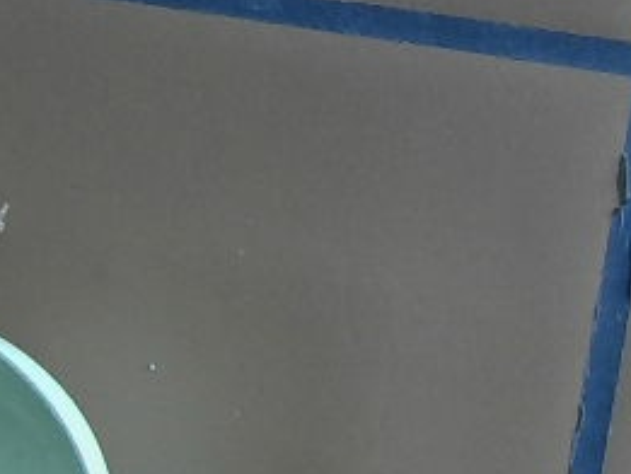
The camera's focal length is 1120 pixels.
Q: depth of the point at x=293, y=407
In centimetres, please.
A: 34.1
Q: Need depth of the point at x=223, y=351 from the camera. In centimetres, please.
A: 34.4
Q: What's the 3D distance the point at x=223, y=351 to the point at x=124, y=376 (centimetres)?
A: 3.2
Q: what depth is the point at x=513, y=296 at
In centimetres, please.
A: 33.3
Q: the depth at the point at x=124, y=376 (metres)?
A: 0.349
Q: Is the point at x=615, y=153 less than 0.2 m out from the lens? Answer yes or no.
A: No.
